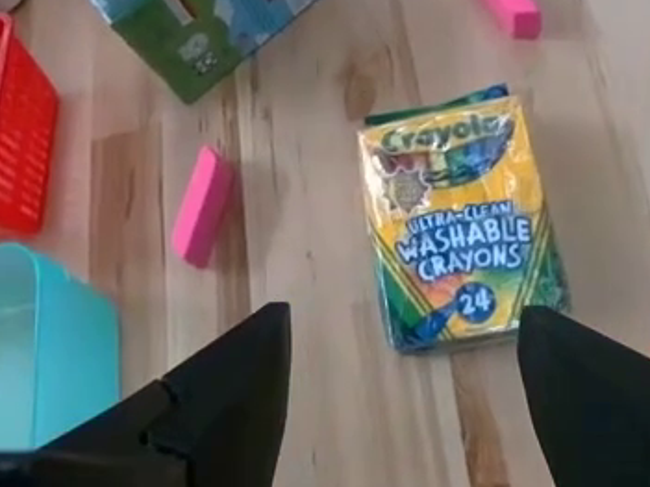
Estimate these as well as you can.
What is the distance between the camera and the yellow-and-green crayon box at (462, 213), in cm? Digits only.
24.1

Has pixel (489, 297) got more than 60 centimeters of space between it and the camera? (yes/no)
No

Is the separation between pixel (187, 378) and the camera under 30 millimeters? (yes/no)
No

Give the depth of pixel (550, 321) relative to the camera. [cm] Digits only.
9.4

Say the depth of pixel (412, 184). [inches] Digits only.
9.9

